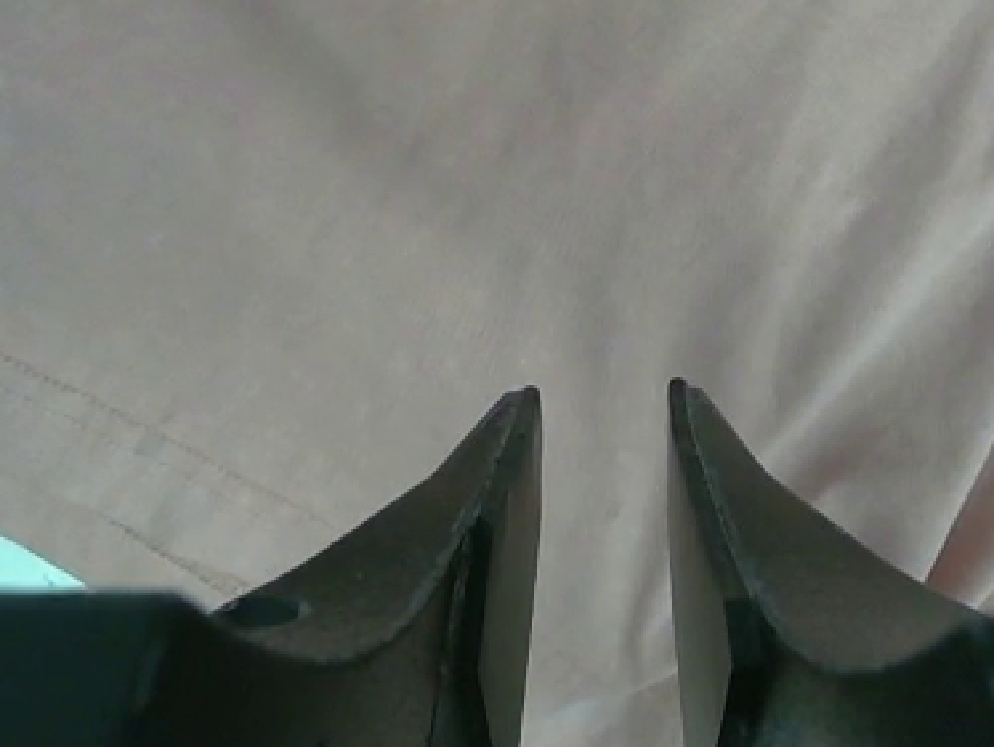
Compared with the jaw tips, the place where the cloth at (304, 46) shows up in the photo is higher.
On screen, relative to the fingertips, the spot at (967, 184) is higher.
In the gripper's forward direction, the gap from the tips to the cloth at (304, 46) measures 3.1 in.
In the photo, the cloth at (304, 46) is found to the left of the gripper.
